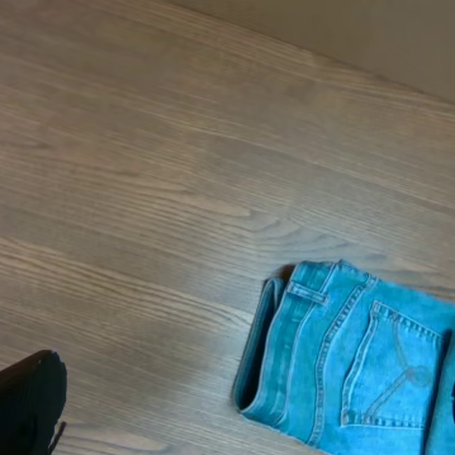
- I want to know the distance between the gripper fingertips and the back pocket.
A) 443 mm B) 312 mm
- A
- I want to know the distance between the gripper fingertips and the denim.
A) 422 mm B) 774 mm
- A
